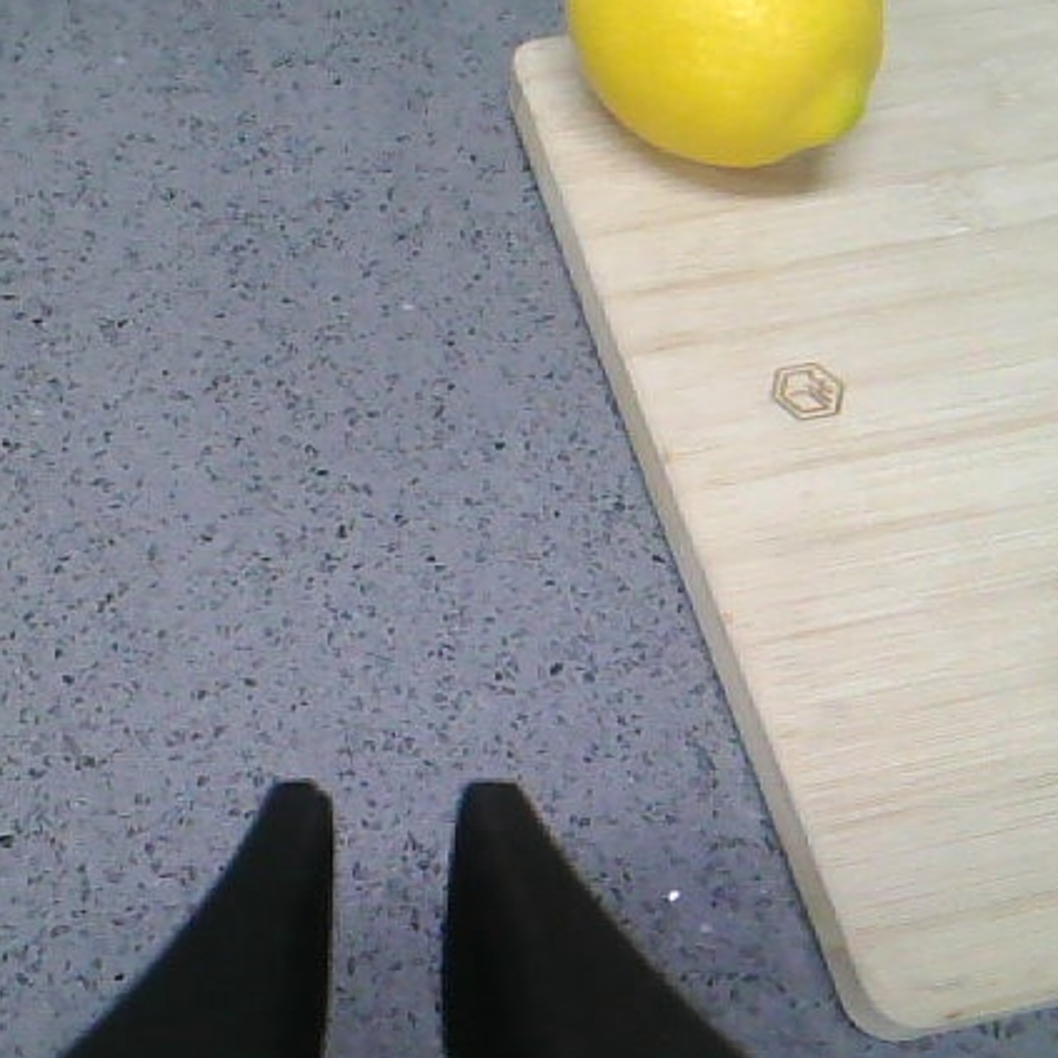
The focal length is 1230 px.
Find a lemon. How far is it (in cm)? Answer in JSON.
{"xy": [731, 68], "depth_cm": 29.1}
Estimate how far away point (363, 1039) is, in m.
0.245
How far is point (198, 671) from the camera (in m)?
0.284
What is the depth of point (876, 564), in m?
0.274
